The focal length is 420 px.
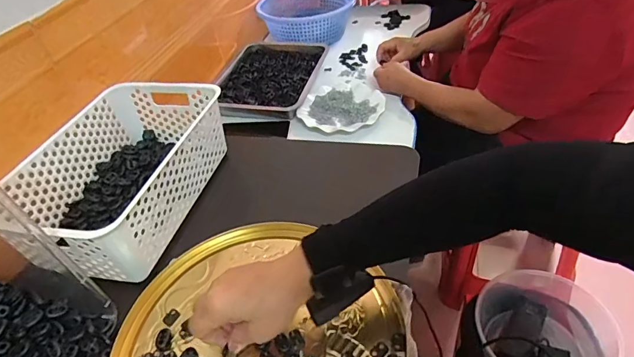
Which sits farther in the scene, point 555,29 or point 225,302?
point 555,29

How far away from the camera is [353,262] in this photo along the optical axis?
15.21 inches

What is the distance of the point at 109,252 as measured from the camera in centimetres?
46.9

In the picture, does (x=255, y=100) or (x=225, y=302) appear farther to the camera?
(x=255, y=100)

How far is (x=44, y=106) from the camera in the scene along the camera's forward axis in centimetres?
59.2

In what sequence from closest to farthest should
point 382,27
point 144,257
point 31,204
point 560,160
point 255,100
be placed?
point 560,160
point 144,257
point 31,204
point 255,100
point 382,27

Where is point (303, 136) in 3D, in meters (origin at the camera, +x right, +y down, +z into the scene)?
(-0.029, -0.089, 0.887)

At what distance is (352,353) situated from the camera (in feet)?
1.376

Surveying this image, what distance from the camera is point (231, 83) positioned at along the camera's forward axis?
1050 mm

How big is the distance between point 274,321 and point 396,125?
0.609m

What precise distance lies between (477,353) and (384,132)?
1.527 feet

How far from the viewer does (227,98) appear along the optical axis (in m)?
1.018

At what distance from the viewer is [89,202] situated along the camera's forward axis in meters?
0.610

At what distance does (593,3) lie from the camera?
2.090ft

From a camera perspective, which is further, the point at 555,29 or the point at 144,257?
the point at 555,29

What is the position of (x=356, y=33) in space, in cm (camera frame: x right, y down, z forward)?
(12.3, -45.2, 130.0)

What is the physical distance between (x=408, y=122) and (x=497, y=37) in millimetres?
248

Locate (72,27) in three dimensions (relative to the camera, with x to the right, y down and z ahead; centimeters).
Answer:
(-36.1, -22.3, 61.1)

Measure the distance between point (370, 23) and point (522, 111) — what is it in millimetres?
716

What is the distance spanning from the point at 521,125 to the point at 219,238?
23.54 inches

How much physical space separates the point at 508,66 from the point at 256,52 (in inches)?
26.42

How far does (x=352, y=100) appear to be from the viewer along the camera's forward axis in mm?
935

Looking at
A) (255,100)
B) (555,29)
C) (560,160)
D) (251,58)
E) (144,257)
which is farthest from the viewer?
(251,58)
